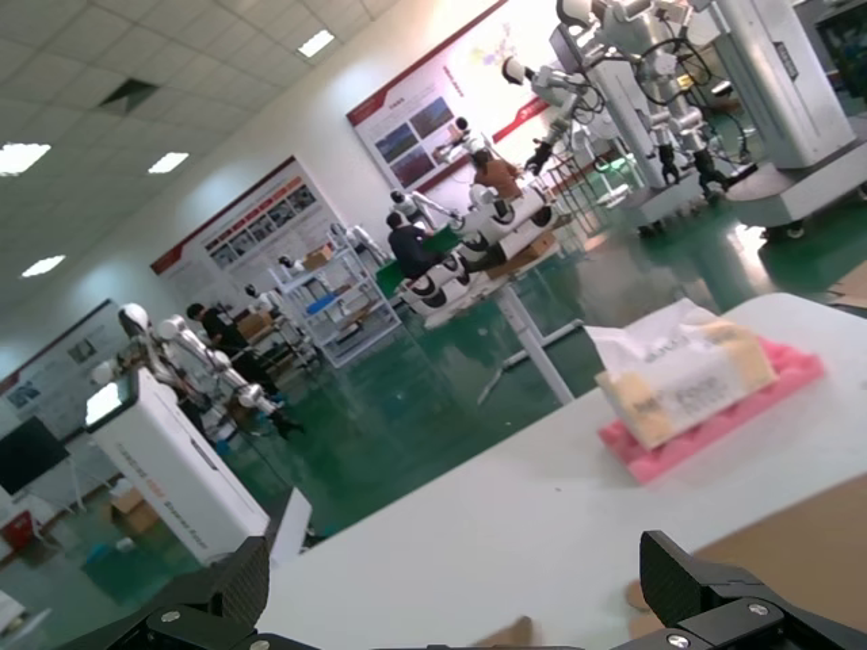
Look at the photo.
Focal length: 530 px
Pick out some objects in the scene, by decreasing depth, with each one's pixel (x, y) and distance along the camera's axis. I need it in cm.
wall poster board: [285, 213]; 651.0 cm
wall poster board: [401, 125]; 642.5 cm
brown cardboard: [142, 517]; 517.7 cm
brown cardboard: [126, 503]; 512.3 cm
cardboard box: [128, 511]; 510.9 cm
cardboard box: [546, 241]; 197.9 cm
white tissue pack: [669, 371]; 57.3 cm
pink tray: [795, 369]; 57.1 cm
brown cardboard: [812, 553]; 39.7 cm

